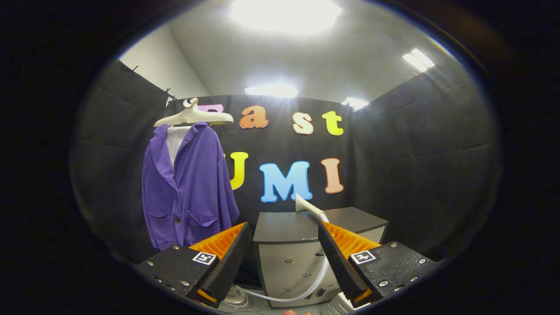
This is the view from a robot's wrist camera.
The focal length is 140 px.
**From the camera's point of view, is point (205, 225) more than 0.5 metres away?**
Nope.

**i need the depth for the dark-topped cabinet @ (280, 227)
(in meters) A rough figure will do. Reply in plain English.**
From the lens, the dark-topped cabinet @ (280, 227) is about 0.48 metres away.

**Ranking point (265, 252) and point (392, 106) by distance from the camera, which comes out farther? Reply in plain English.**
Comparing how far point (265, 252) and point (392, 106) are from the camera, the farther is point (392, 106).

**How much deeper does point (309, 75) sit in the image than point (260, 225) in meters? A rough figure will do. Reply in plain English.**
The offset in depth of point (309, 75) relative to point (260, 225) is 1.92 metres.

